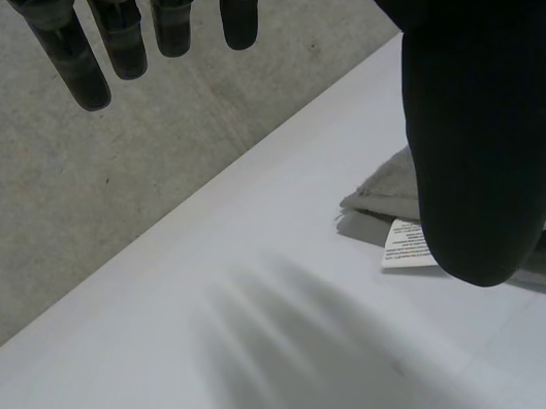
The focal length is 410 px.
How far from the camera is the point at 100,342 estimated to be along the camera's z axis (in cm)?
42.1

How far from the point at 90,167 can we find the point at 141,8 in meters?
0.250

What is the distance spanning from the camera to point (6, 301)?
0.576 meters

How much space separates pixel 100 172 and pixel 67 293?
0.194 metres

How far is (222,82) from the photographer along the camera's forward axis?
0.662 meters

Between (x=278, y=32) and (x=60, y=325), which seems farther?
(x=278, y=32)

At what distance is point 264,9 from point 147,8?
19.5cm

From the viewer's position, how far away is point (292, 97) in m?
0.719

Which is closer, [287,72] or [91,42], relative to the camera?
[91,42]

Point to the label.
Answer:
(408, 243)

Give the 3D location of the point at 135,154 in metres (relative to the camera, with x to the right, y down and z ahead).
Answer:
(-0.214, -0.079, 0.622)

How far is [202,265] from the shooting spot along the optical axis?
440mm

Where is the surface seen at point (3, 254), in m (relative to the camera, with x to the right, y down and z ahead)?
(-0.391, 0.074, 0.566)

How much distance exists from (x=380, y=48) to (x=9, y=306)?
766 mm

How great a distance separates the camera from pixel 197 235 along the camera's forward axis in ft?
1.688

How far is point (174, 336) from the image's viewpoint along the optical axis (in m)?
0.358

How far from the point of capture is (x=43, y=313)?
59.2cm
